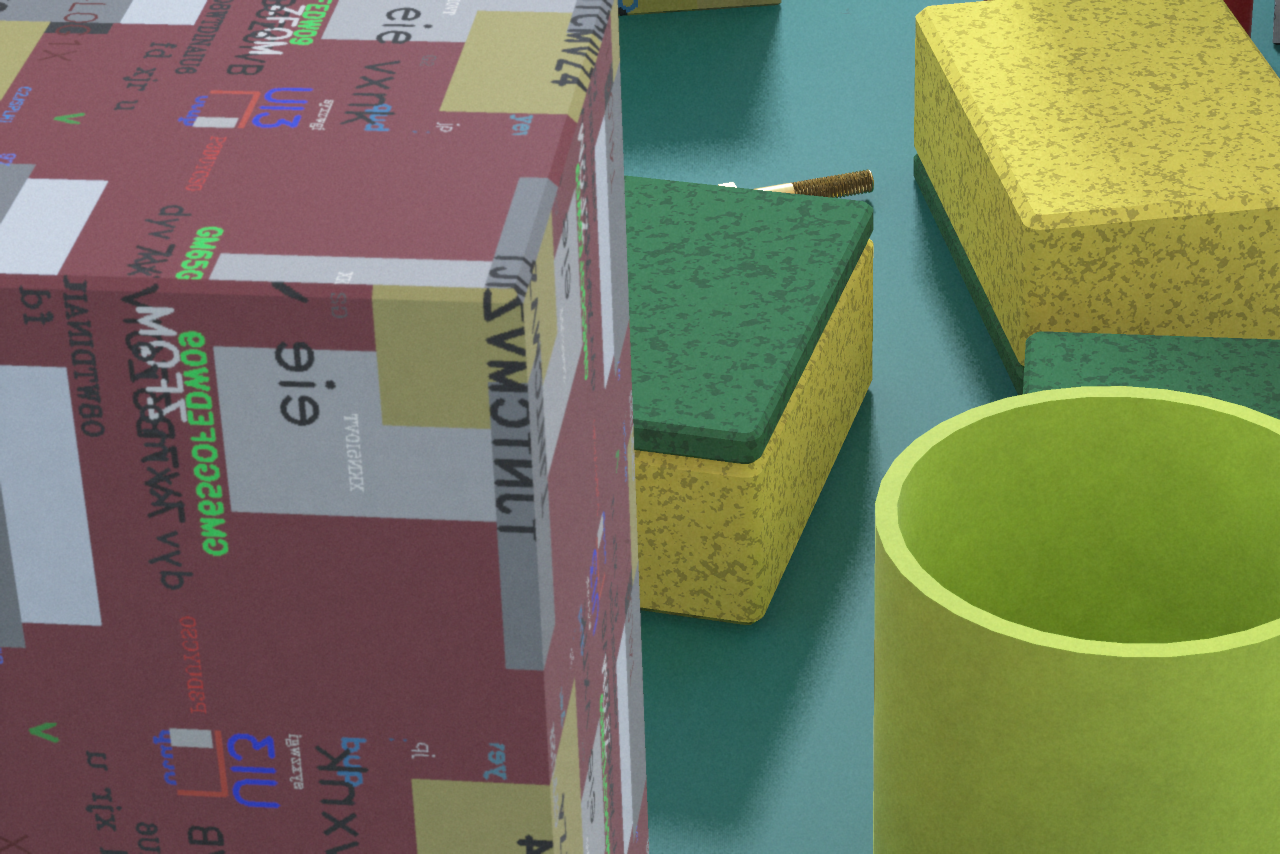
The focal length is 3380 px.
**Question:** Guess how far point (491,410) is from the lens. [mm]
**Answer:** 257 mm

**Question:** How far off is point (474,602) from whoever took this picture? [mm]
**Answer:** 266 mm

**Question:** Point (947,845) to point (474,602), how far? [mm]
**Answer:** 206 mm

**Question:** From the camera, how far is point (1022,681)? [mm]
**Answer:** 437 mm

**Question:** Length of the straight line joining point (1022,681) and point (1143,439)? [mm]
**Answer:** 64 mm

**Question:** depth of point (947,845)
[mm]
**Answer:** 459 mm

